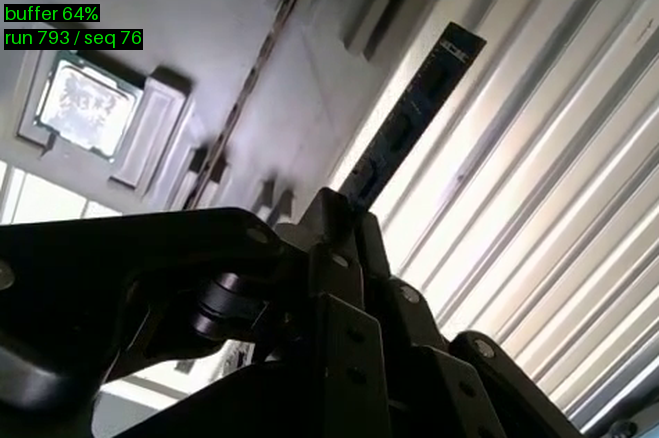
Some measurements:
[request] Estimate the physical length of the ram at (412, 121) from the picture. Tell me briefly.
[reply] It's 5.2 cm long.
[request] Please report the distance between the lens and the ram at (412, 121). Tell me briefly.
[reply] About 13.6 cm from the camera.
